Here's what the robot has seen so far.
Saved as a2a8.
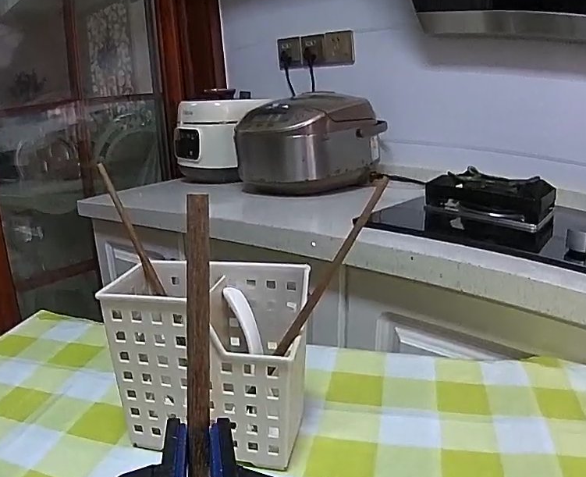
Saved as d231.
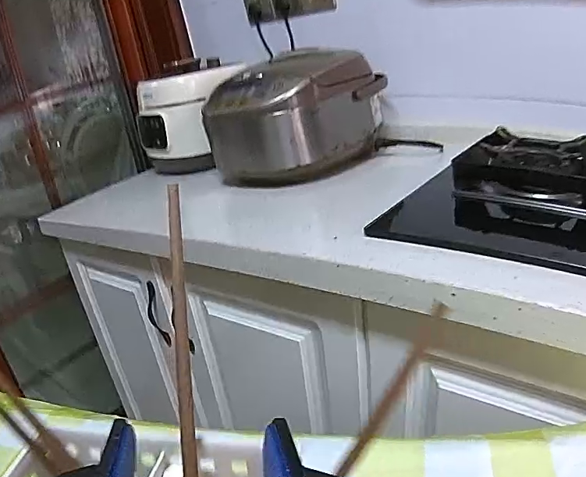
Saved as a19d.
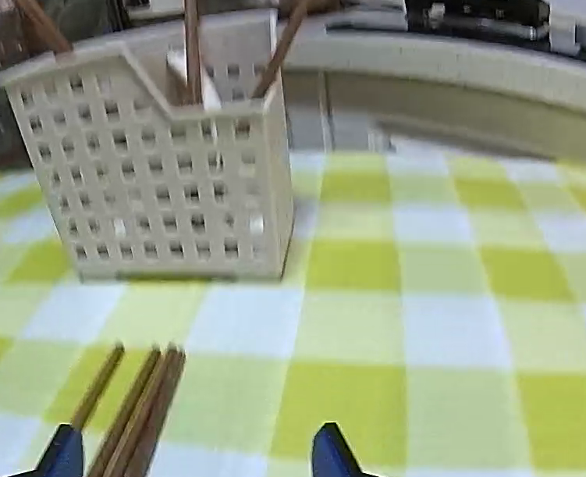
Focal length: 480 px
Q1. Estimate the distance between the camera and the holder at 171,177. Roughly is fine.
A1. About 0.25 meters

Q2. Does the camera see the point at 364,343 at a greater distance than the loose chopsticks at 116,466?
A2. Yes

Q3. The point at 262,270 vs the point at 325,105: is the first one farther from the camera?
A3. No

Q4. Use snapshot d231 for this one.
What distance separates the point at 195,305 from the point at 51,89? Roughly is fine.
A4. About 0.79 meters

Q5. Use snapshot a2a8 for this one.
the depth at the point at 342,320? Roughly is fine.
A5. About 0.74 meters

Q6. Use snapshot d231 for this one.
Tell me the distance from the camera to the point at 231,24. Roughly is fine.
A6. About 1.19 meters

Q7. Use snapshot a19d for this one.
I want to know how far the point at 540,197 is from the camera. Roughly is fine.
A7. About 0.37 meters

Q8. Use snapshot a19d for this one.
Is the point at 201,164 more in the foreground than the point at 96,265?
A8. Yes

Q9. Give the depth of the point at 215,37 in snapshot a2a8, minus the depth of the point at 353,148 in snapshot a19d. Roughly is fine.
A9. 0.86 meters

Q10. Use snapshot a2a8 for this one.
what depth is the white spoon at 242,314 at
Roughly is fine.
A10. About 0.38 meters

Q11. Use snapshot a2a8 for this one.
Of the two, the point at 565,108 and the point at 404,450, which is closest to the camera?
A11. The point at 404,450

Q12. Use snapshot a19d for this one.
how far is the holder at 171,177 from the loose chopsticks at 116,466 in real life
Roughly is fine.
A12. About 0.15 meters

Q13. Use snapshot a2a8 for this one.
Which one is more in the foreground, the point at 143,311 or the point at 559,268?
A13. The point at 143,311

